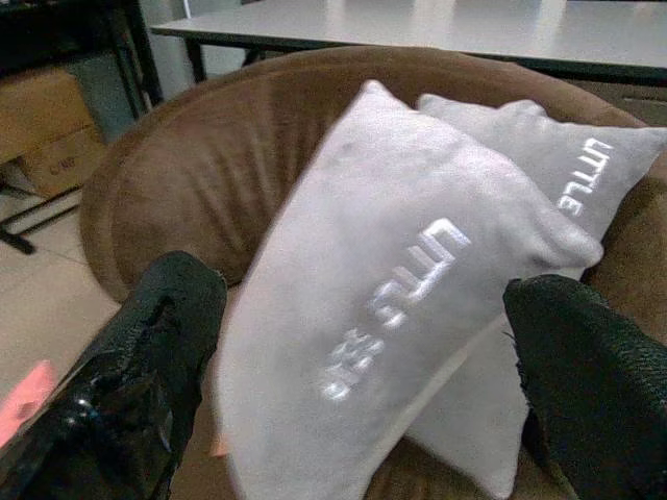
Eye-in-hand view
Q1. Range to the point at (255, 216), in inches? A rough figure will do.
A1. About 28 in.

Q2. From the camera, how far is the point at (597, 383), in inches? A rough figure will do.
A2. About 3 in.

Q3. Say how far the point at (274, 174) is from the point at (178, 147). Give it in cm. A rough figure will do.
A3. About 15 cm.

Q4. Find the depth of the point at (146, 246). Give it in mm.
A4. About 636 mm.

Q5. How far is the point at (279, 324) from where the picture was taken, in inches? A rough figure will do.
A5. About 14 in.

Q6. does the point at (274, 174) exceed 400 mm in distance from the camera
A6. Yes.

